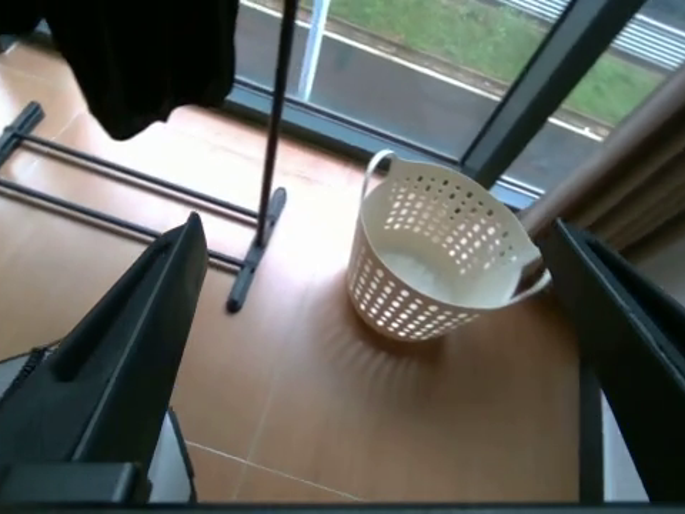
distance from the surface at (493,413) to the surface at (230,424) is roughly 645 millimetres
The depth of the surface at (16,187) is 1099 millimetres.
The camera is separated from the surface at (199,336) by 1069 millimetres.
